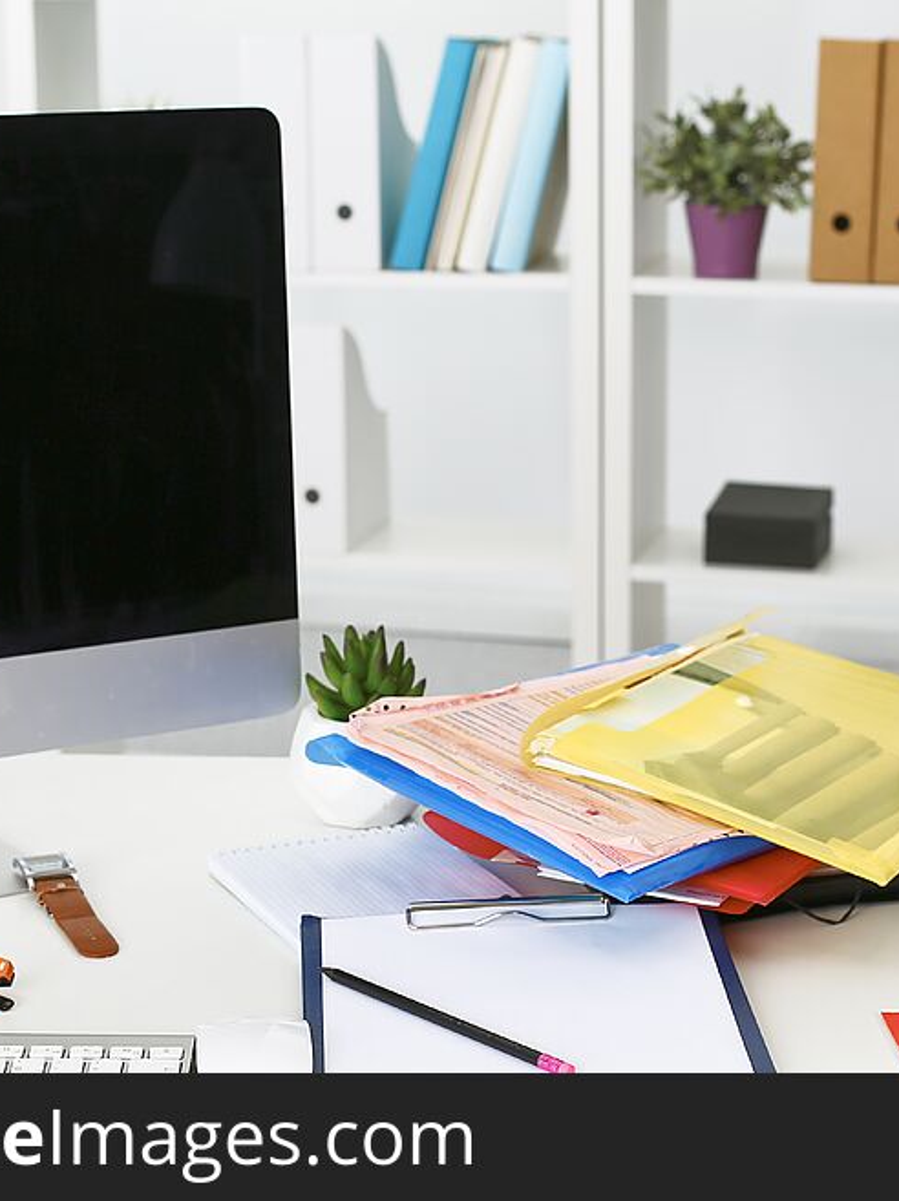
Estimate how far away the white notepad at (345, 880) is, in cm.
124.1
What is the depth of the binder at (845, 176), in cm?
256.1
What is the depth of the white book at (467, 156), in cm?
271.5
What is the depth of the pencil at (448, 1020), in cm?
101.6
